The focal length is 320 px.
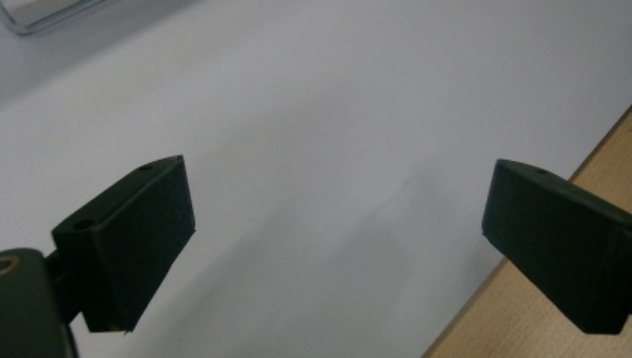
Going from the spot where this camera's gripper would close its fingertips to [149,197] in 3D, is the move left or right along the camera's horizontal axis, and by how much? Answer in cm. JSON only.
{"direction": "left", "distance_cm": 4.9}

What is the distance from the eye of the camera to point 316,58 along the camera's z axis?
0.172 meters

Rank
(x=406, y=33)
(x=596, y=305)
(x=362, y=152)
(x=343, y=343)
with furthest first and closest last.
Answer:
(x=406, y=33) → (x=362, y=152) → (x=343, y=343) → (x=596, y=305)

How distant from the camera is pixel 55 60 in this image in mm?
174

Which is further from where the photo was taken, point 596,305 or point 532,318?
point 532,318

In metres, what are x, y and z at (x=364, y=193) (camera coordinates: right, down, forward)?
(0.020, 0.006, 0.135)

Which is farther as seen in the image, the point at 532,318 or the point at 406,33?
the point at 406,33

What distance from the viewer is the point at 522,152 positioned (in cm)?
14.4

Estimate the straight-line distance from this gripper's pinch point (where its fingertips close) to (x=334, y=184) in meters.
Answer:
0.025

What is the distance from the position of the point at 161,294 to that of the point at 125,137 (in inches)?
3.01

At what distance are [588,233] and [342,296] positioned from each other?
7.6cm

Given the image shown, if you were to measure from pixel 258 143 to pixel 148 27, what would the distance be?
0.350 feet

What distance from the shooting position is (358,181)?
0.138 metres

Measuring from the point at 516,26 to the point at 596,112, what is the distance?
0.214 feet

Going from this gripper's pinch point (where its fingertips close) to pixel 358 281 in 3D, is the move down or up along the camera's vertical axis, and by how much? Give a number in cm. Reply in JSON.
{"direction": "down", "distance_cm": 3.5}

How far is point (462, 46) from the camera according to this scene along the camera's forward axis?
175 mm

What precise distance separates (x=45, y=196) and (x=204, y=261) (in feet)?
0.258

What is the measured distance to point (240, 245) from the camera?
0.125m

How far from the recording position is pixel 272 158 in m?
0.143

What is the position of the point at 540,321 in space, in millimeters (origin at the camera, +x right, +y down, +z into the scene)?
(81, 51, 115)

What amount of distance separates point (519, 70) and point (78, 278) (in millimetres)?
199

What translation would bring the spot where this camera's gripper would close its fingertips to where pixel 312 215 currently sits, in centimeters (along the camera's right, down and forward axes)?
(-1.1, 1.3, 1.9)

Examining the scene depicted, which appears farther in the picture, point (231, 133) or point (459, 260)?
point (231, 133)

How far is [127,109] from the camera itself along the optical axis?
15.7 cm

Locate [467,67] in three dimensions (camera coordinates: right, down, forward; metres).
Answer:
(0.079, -0.058, 0.168)

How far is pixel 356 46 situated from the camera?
0.175 metres

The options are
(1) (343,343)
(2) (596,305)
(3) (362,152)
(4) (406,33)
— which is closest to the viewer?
(2) (596,305)
